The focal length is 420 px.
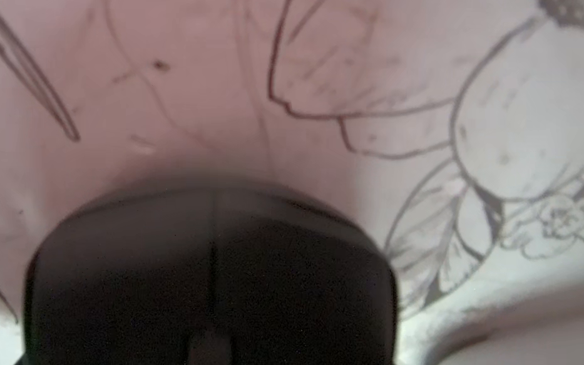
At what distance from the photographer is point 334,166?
74 mm

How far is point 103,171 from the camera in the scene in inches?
2.57

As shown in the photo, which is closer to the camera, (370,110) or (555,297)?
(370,110)

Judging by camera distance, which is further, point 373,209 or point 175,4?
point 373,209

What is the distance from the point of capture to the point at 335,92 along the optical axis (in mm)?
63

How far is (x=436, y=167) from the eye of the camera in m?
0.078

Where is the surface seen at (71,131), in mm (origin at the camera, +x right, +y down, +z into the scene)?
(-34, -7, 59)

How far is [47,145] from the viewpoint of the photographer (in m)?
0.060

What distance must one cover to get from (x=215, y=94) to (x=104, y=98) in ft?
0.053

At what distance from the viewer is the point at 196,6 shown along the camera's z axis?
0.164ft

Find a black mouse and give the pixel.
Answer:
(211, 320)

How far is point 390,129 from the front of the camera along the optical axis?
7.0 centimetres

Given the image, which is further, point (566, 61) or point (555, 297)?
point (555, 297)

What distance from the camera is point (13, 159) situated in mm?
60

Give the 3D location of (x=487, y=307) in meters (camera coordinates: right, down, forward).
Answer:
(0.043, 0.025, 0.113)

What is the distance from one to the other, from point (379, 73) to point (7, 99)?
0.176ft

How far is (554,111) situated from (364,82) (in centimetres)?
3.1
